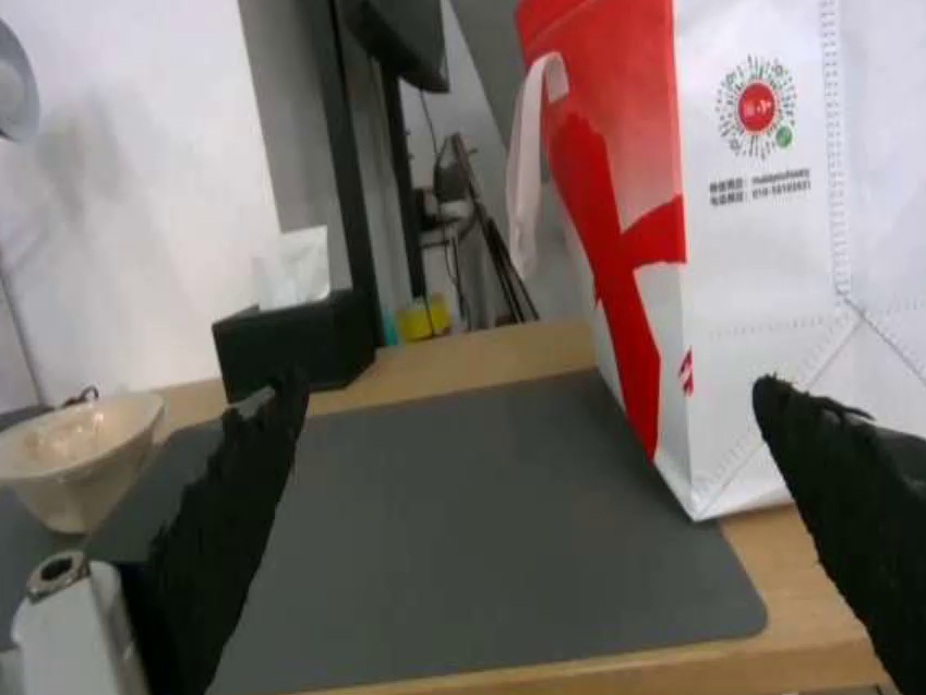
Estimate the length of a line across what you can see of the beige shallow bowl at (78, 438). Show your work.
Actual size ≈ 14.9 cm
Edges: (25, 504), (114, 396)
Size in pixels = √((114 − 25)² + (504 − 396)²) = 140 px
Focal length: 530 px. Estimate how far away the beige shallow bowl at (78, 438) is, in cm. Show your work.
Distance = focal length × actual size / size in pixels = 530 × 14.9 / 140 = 56.4 cm
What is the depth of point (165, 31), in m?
0.855
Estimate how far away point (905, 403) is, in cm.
33.9
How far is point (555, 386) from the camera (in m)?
0.625
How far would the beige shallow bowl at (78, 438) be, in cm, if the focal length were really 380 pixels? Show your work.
Distance = focal length × actual size / size in pixels = 380 × 14.9 / 140 = 40.4 cm
